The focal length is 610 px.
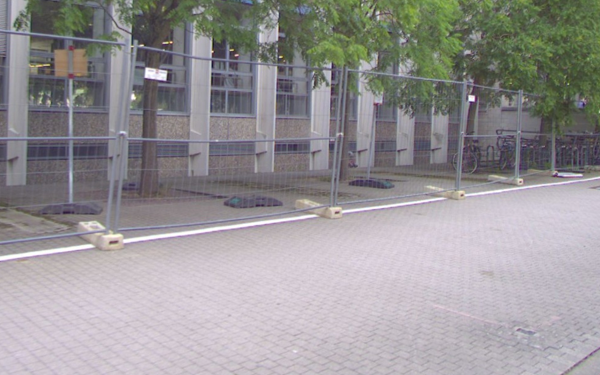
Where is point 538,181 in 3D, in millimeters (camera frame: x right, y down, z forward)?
(5216, -178, 14548)

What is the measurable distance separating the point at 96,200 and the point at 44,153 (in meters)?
6.17

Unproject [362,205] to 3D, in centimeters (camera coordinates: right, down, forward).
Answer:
(92, 25, 950)

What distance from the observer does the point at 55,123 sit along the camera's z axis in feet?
46.3

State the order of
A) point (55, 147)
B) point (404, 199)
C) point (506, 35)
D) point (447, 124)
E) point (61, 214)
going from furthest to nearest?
point (447, 124) > point (506, 35) > point (55, 147) > point (404, 199) > point (61, 214)

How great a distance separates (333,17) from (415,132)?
15961 mm

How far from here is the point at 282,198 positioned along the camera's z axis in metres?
9.66

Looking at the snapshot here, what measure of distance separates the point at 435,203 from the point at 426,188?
4.33 ft

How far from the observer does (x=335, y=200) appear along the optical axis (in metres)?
9.87

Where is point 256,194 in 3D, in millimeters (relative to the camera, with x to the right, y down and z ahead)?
(-652, 102, 9075)

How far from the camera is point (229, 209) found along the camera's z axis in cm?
838

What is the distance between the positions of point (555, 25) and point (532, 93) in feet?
5.39

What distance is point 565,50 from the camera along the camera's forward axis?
14937mm

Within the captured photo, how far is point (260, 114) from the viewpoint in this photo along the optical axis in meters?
19.4

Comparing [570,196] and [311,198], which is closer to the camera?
[311,198]

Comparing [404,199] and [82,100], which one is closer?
[404,199]

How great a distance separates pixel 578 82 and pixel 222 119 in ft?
30.5

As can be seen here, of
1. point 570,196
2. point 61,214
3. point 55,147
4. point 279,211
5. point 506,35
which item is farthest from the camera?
point 506,35

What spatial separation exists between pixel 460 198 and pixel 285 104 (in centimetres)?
1030

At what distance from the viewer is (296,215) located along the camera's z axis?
8359 millimetres

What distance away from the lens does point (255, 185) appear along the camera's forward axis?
1154 cm

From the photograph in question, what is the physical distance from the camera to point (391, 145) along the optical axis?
25.6 m

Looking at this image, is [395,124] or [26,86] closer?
[26,86]
